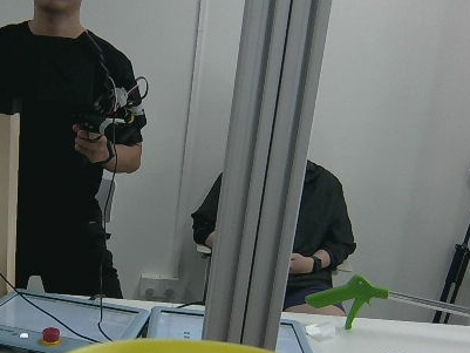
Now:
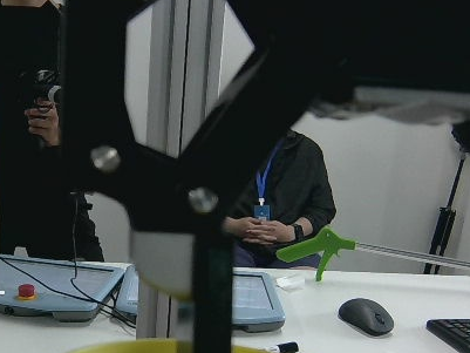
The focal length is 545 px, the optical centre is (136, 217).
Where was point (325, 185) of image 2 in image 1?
[344, 220]
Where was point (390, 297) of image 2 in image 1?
[425, 352]
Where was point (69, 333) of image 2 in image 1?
out of view
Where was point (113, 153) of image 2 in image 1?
moved
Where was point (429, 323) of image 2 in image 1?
out of view
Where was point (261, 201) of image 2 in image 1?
hidden
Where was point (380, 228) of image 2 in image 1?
[395, 262]
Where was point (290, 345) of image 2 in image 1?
out of view
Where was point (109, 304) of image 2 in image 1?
hidden
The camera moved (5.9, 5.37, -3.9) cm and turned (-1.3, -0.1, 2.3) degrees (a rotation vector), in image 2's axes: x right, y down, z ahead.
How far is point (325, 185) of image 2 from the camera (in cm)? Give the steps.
Same point in image 1: (344, 220)
Lens distortion: small
With the camera's turn undone = (344, 220) rotated by (1.3, 0.1, -2.3) degrees = (345, 199)
Parallax in x = 345 - 325 = 20 px
Pixels from centre = 345 - 136 = 209 px
Depth = (focal length * move right - pixels from centre * move ahead) / parallax = (545 * 5.9 - 209 * (-3.9)) / 20 = (3215.5 - (-815.1)) / 20 = 4030.6 / 20 = 201.5 cm
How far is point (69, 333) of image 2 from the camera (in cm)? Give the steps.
Same point in image 1: out of view, so can't triangulate
Estimated depth ≈ 91.6 cm
